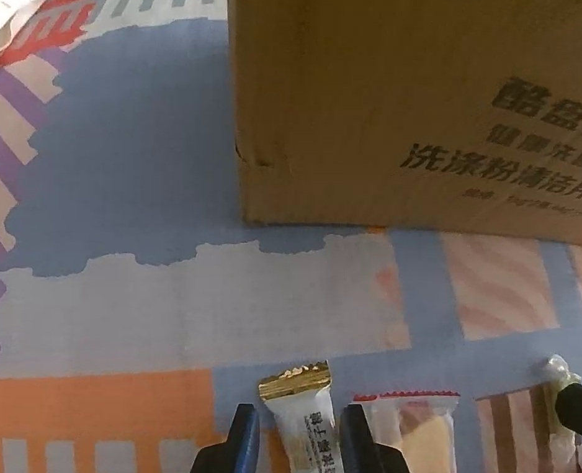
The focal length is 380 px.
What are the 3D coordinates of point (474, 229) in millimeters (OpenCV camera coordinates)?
(84, -6, 163)

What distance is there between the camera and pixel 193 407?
12.4 cm

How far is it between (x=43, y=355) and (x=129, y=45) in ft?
0.67

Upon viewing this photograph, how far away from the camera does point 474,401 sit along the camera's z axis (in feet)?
0.43

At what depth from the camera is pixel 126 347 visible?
0.13 meters

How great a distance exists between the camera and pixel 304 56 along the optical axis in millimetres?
82

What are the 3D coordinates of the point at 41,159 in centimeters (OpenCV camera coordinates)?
(-13.3, -4.9, 17.3)

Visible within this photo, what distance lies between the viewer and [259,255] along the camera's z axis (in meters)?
0.15

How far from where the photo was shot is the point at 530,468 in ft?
0.39

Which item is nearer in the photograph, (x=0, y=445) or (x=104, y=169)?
(x=0, y=445)

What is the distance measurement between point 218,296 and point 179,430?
5.3 centimetres

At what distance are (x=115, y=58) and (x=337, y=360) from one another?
22.9cm

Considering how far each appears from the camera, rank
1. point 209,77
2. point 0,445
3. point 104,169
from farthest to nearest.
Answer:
point 209,77, point 104,169, point 0,445

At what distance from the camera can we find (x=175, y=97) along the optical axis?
0.645 feet

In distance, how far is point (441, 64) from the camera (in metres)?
0.08

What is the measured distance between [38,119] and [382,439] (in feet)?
0.81

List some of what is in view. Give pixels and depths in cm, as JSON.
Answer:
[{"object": "cardboard box", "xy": [427, 52], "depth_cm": 7.8}, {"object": "gold-ended white candy", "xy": [311, 449], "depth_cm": 11.1}, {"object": "patterned tablecloth", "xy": [105, 269], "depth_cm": 14.7}]

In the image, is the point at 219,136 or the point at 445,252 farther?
the point at 219,136
